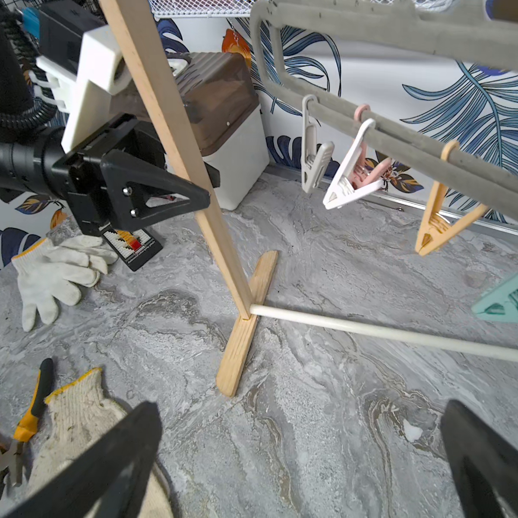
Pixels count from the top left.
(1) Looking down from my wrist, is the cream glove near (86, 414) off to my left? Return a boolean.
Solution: true
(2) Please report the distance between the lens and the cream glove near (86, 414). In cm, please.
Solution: 39.2 centimeters, roughly.
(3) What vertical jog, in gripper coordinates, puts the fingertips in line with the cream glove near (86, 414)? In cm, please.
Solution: The gripper should go 26.9 centimeters down.
